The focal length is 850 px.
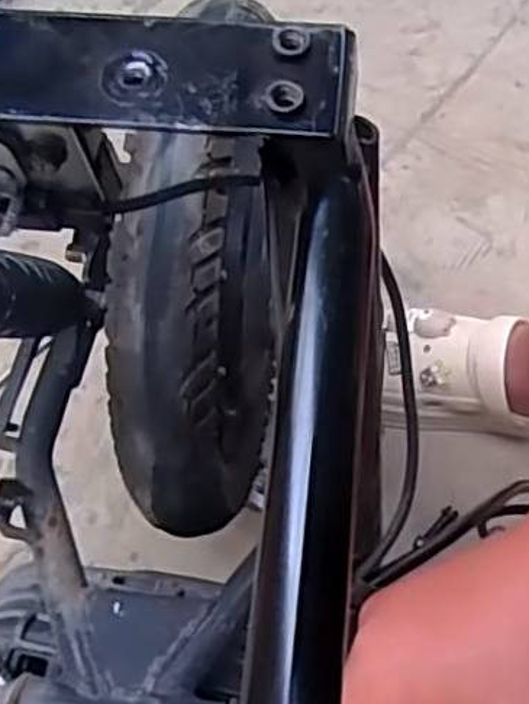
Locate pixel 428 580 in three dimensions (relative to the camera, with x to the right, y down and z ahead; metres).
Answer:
(0.051, 0.070, 0.272)

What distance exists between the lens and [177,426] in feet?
1.58

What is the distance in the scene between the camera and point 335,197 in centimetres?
19.8

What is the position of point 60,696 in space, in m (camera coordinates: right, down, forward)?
(-0.106, 0.178, 0.476)

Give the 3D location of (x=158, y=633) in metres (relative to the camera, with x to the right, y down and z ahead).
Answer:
(-0.056, 0.151, 0.486)

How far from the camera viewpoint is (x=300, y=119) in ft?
0.60

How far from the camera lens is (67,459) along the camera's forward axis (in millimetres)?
837

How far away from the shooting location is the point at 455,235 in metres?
0.91

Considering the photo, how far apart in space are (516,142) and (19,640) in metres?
0.72

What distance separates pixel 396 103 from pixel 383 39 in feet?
0.30

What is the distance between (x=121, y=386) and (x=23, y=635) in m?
0.19

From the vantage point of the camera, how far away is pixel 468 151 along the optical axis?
3.092 feet

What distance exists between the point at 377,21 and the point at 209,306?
696 mm

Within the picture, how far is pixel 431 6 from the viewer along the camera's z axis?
40.74 inches

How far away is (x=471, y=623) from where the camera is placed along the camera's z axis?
25.1cm

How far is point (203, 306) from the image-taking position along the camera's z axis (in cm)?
45.7
